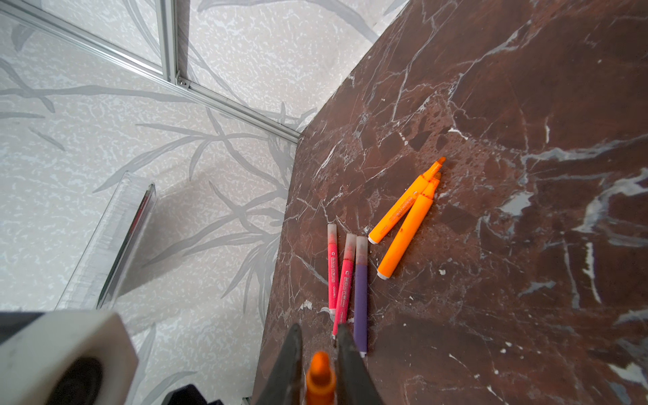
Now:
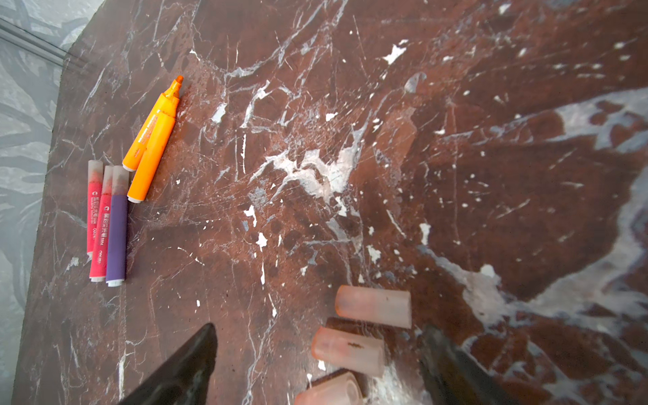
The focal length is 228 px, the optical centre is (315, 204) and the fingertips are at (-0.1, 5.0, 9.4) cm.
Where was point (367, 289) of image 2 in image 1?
out of view
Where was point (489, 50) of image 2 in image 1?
out of view
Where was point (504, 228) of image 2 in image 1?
out of view
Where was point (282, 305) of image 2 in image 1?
out of view
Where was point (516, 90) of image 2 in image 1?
out of view
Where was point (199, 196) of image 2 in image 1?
[486, 303]
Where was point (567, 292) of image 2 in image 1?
out of view
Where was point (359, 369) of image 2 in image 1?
out of view
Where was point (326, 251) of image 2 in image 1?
out of view
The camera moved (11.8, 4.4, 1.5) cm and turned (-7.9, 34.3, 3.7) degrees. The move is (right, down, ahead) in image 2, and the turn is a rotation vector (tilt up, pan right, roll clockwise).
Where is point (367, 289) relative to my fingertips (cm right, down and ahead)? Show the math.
Match in image 1: out of view, so can't triangulate
Depth: about 12.3 cm
Right of the camera: about 2.8 cm
Down from the camera: about 4.3 cm
Offset = (right, down, depth) - fingertips = (2.8, 4.3, 12.3) - (-0.1, 5.0, 9.4) = (2.9, -0.7, 2.9) cm
Would the fingertips close on that exact spot? no
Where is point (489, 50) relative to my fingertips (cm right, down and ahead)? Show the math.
Match in image 1: out of view, so can't triangulate
Depth: about 11.2 cm
Right of the camera: about 8.6 cm
Down from the camera: about -7.1 cm
Offset = (right, down, depth) - fingertips = (8.6, -7.1, 11.2) - (-0.1, 5.0, 9.4) = (8.7, -12.1, 1.8) cm
Would the fingertips close on that exact spot? no
